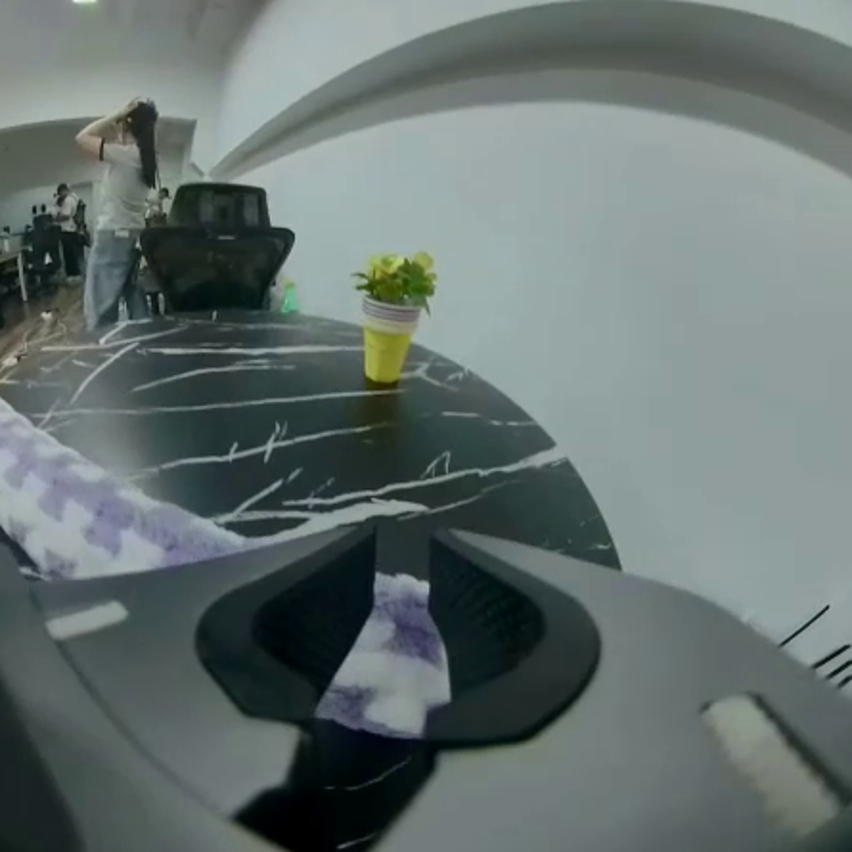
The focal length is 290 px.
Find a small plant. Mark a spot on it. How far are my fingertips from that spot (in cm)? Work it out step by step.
Where the fingertips would meet: at (388, 523), depth ≈ 10.7 cm
Small plant: at (393, 278), depth ≈ 33.4 cm
Ahead = object depth - fingertip depth = 33.4 - 10.7 = 22.7 cm
Right of the fingertips ≈ -0.8 cm
Down from the fingertips ≈ -18.4 cm
Distance = √(ahead² + right² + down²) = √(22.7² + (-0.8)² + (-18.4)²) = 29.2 cm
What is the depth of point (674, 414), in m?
0.430
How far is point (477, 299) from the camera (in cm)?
69.4
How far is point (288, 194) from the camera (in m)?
1.226
